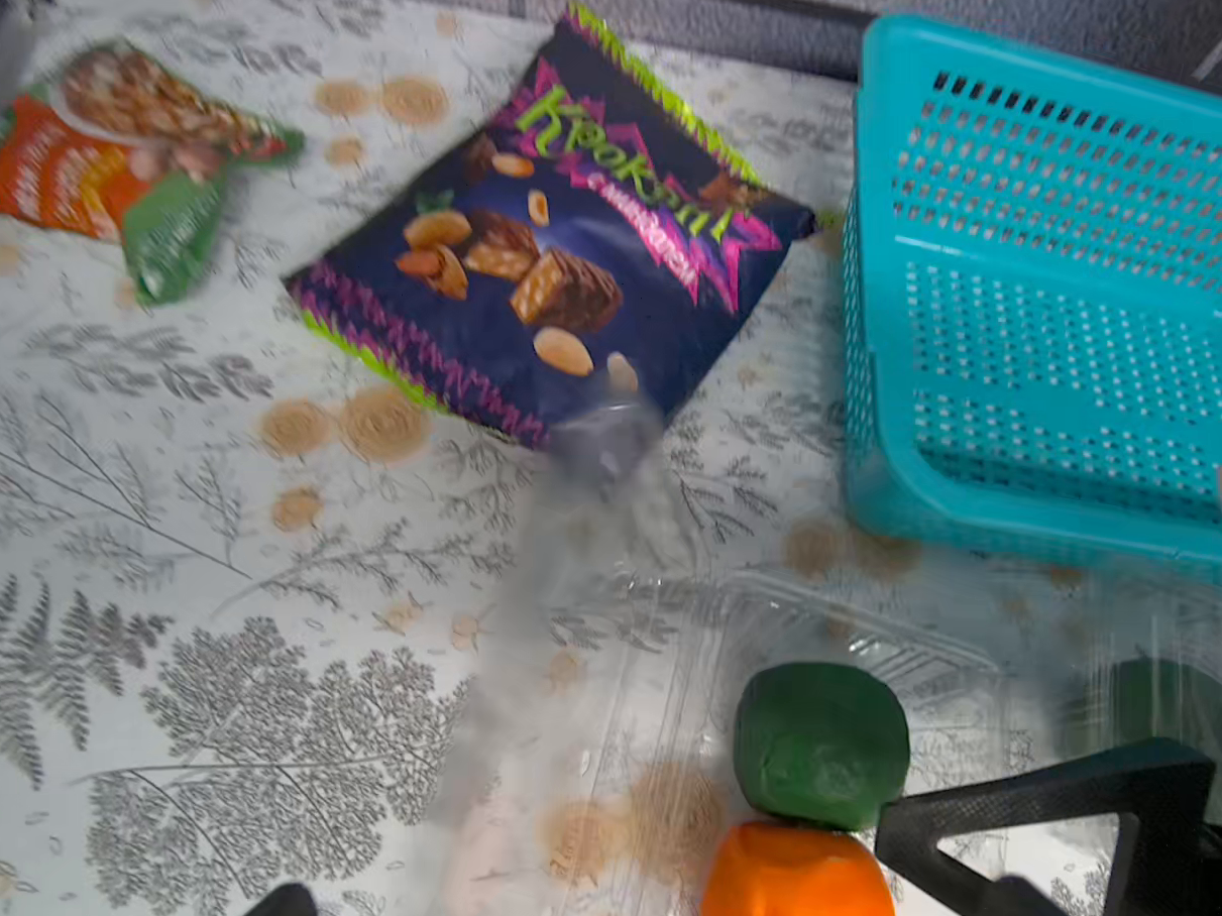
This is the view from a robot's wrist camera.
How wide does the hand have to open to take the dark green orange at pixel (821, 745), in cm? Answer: That'd be about 6.7 cm.
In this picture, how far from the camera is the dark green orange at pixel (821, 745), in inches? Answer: The camera is 9.9 in from the dark green orange at pixel (821, 745).
